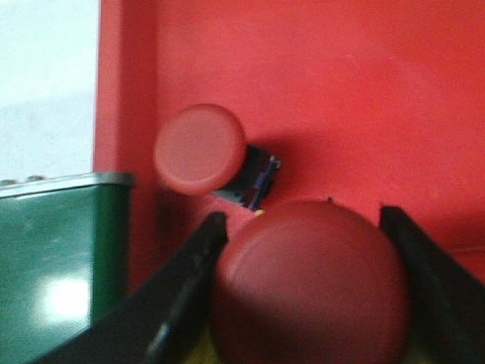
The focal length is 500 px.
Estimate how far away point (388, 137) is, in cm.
26.8
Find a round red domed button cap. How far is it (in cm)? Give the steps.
Pixel: (199, 153)
Opposite edges: (157, 171), (242, 128)
Span in the image = √((242 − 157)² + (171 − 128)²) = 95 px
Actual span ≈ 3.8 cm
Depth = focal length × actual span / span in the image = 500 × 3.8 / 95 = 20.0 cm
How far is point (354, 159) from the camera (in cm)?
26.7
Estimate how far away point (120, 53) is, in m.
0.274
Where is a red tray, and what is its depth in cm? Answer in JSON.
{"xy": [422, 52], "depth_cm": 28.1}
